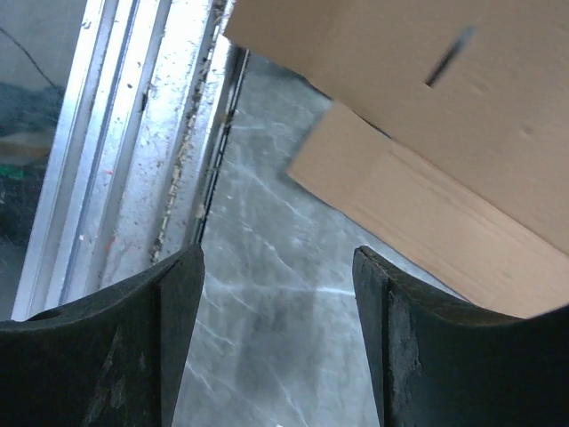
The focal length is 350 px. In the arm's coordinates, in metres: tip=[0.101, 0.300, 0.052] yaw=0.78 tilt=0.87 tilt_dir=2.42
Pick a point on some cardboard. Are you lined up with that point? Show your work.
Cardboard: at (465, 195)
Spot straight below the gripper: (291, 239)
Gap right in the image: about 0.092 m
Gap up in the image: about 0.025 m
Image right, in the arm's axes = (cos(yaw), sin(yaw)) = (cos(0.78), sin(0.78)) = (0.711, 0.703)
Image up, in the arm's axes = (-sin(yaw), cos(yaw)) = (-0.703, 0.711)
Move = gap right * image right + gap up * image up = 0.092 * (0.711, 0.703) + 0.025 * (-0.703, 0.711) = (0.048, 0.082) m
New position = tip + move = (0.101, 0.300) + (0.048, 0.082) = (0.149, 0.382) m
Length of the move = sqrt(0.048^2 + 0.082^2) = 0.095 m
Lined up (within 0.02 m)? 0.095 >= 0.02, so no
